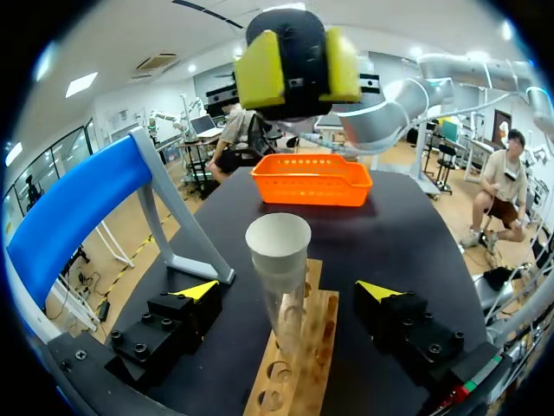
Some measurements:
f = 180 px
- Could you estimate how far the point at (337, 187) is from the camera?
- 40.5 cm
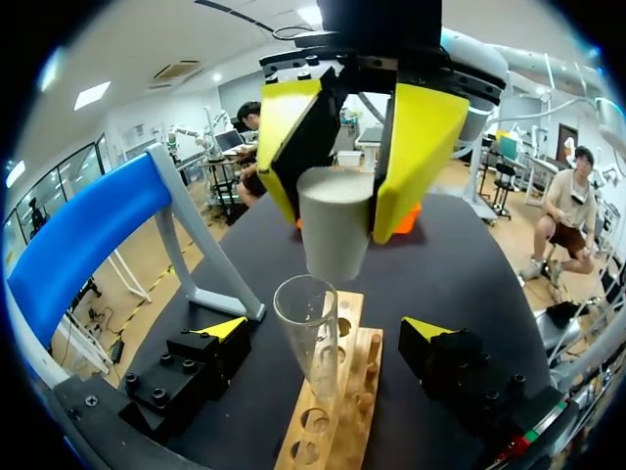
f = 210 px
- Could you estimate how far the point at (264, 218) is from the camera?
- 54.5 cm
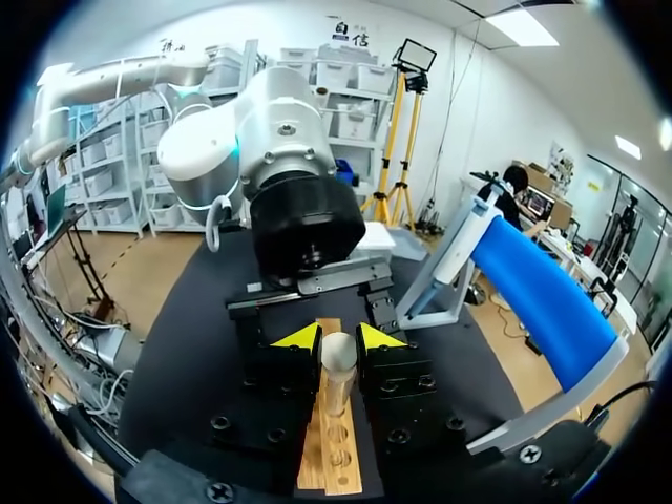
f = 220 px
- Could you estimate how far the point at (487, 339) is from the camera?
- 123.5 cm
